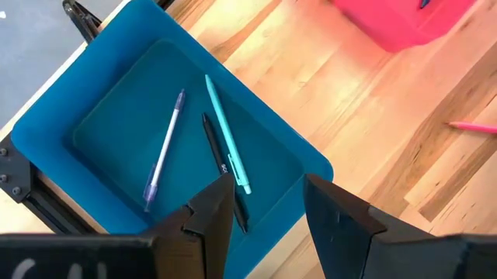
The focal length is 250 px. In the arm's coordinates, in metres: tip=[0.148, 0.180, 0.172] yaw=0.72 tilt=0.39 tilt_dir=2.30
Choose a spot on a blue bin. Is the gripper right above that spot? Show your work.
Blue bin: at (88, 132)
Spot straight below the gripper: (260, 164)
Gap right in the image ≈ -0.202 m
Gap up in the image ≈ 0.039 m
Image right, in the arm's axes = (cos(yaw), sin(yaw)) = (cos(0.72), sin(0.72)) = (0.752, 0.659)
Image up, in the arm's axes = (-sin(yaw), cos(yaw)) = (-0.659, 0.752)
Move = gap right * image right + gap up * image up = -0.202 * (0.752, 0.659) + 0.039 * (-0.659, 0.752) = (-0.178, -0.104) m
New position = tip + move = (0.148, 0.180) + (-0.178, -0.104) = (-0.030, 0.076) m
Distance to move = sqrt((-0.178)^2 + (-0.104)^2) = 0.206 m
Lined up (within 0.02 m)? 0.206 >= 0.02, so no
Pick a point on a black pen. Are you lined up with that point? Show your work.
Black pen: at (220, 163)
Spot straight below the gripper: (260, 164)
Gap right in the image ≈ -0.045 m
Gap up in the image ≈ 0.001 m
Image right, in the arm's axes = (cos(yaw), sin(yaw)) = (cos(0.72), sin(0.72)) = (0.752, 0.659)
Image up, in the arm's axes = (-sin(yaw), cos(yaw)) = (-0.659, 0.752)
Move = gap right * image right + gap up * image up = -0.045 * (0.752, 0.659) + 0.001 * (-0.659, 0.752) = (-0.034, -0.029) m
New position = tip + move = (0.148, 0.180) + (-0.034, -0.029) = (0.114, 0.151) m
Distance to move = sqrt((-0.034)^2 + (-0.029)^2) = 0.045 m
Lined up (within 0.02 m)? 0.045 >= 0.02, so no
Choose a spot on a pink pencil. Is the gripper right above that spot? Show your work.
Pink pencil: at (470, 127)
Spot straight below the gripper: (260, 164)
Gap right in the image ≈ 0.254 m
Gap up in the image ≈ 0.043 m
Image right, in the arm's axes = (cos(yaw), sin(yaw)) = (cos(0.72), sin(0.72)) = (0.752, 0.659)
Image up, in the arm's axes = (-sin(yaw), cos(yaw)) = (-0.659, 0.752)
Move = gap right * image right + gap up * image up = 0.254 * (0.752, 0.659) + 0.043 * (-0.659, 0.752) = (0.163, 0.200) m
New position = tip + move = (0.148, 0.180) + (0.163, 0.200) = (0.311, 0.380) m
Distance to move = sqrt(0.163^2 + 0.200^2) = 0.258 m
Lined up (within 0.02 m)? 0.258 >= 0.02, so no
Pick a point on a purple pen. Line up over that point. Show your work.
Purple pen: at (152, 183)
Spot straight below the gripper: (260, 164)
Gap right in the image ≈ -0.125 m
Gap up in the image ≈ -0.021 m
Image right, in the arm's axes = (cos(yaw), sin(yaw)) = (cos(0.72), sin(0.72)) = (0.752, 0.659)
Image up, in the arm's axes = (-sin(yaw), cos(yaw)) = (-0.659, 0.752)
Move = gap right * image right + gap up * image up = -0.125 * (0.752, 0.659) + (-0.021) * (-0.659, 0.752) = (-0.080, -0.098) m
New position = tip + move = (0.148, 0.180) + (-0.080, -0.098) = (0.068, 0.082) m
Distance to move = sqrt((-0.080)^2 + (-0.098)^2) = 0.127 m
Lined up before the move (within 0.02 m)? 0.127 >= 0.02, so no
